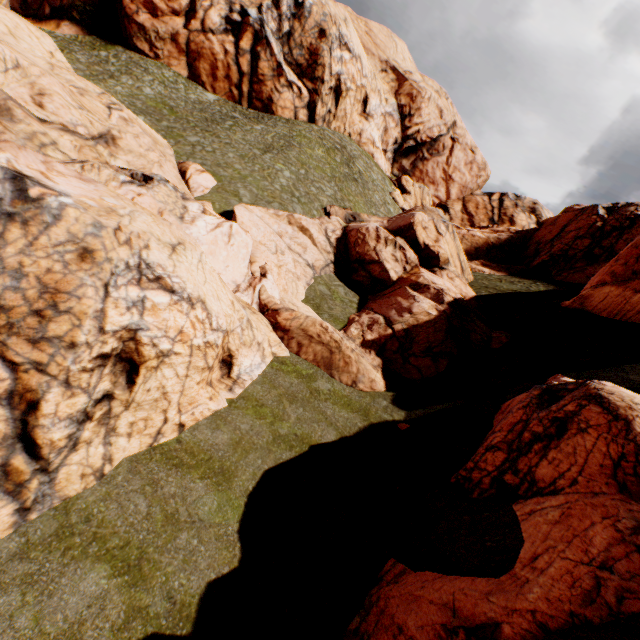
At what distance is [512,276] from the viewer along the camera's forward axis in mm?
35031

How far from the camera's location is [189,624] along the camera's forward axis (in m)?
7.60

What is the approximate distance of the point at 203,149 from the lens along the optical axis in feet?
91.1

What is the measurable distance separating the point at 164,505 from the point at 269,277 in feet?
39.5

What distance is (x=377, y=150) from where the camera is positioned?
55469 millimetres

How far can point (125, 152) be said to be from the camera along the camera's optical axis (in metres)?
19.7

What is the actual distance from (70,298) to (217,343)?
4.67 metres

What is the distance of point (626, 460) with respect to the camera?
723cm

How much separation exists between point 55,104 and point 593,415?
27.1m

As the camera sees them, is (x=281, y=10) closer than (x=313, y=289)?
No

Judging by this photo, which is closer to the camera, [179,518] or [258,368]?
[179,518]

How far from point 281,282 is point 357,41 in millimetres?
46249

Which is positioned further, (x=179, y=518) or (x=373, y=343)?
(x=373, y=343)

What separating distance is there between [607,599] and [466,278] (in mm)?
29331

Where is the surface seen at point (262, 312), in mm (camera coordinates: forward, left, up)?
(17500, 3145, 410)

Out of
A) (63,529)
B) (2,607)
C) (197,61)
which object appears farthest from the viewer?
(197,61)

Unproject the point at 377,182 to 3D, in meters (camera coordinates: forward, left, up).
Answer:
(45.47, -8.17, 19.54)

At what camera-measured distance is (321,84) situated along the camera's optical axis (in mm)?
41781

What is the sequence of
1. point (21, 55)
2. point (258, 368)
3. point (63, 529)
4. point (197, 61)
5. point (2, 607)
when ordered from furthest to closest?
point (197, 61), point (21, 55), point (258, 368), point (63, 529), point (2, 607)

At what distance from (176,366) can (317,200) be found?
82.4 ft

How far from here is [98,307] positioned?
27.2 feet

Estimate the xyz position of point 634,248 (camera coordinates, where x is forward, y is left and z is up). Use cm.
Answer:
(1980, -1946, 442)

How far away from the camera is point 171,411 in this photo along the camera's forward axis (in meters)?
10.9
